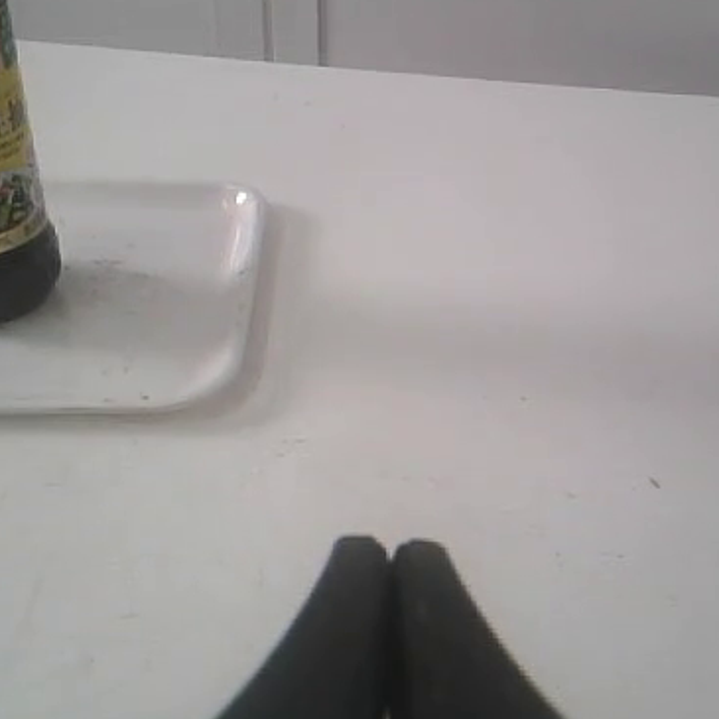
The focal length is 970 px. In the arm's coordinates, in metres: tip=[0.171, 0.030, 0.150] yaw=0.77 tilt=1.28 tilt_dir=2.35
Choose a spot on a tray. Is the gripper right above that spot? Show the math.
Tray: pixel (186, 337)
Going straight down, the gripper lands: below the picture
Gap right in the picture ≈ -0.088 m
Gap up in the picture ≈ 0.272 m
Picture right, in the arm's axes = (cos(yaw), sin(yaw)) = (cos(0.77), sin(0.77)) = (0.718, 0.696)
Picture up, in the arm's axes = (-sin(yaw), cos(yaw)) = (-0.696, 0.718)
Move = gap right · picture right + gap up · picture up = -0.088 · (0.718, 0.696) + 0.272 · (-0.696, 0.718) = (-0.252, 0.134) m
Target = tip + move = (0.171, 0.030) + (-0.252, 0.134) = (-0.081, 0.164) m
Distance to move = √((-0.252)² + 0.134²) = 0.285 m
Lined up (within 0.02 m)? 0.285 ≥ 0.02, so no
